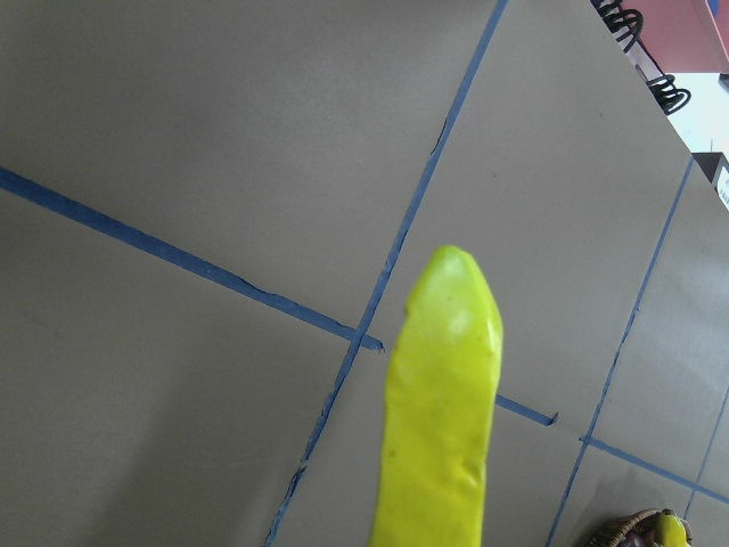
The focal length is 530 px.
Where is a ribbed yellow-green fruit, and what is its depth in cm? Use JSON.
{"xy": [444, 370], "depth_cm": 14.1}
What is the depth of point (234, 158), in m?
0.341
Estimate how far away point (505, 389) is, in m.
0.544
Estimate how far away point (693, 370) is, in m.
0.813
